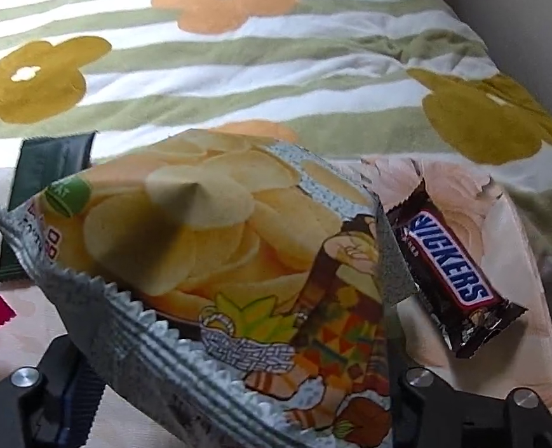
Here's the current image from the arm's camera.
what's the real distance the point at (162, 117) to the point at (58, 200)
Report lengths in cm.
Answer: 42.8
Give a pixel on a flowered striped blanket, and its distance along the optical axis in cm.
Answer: (218, 65), 54.2 cm
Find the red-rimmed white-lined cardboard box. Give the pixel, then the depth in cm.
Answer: No red-rimmed white-lined cardboard box in this image.
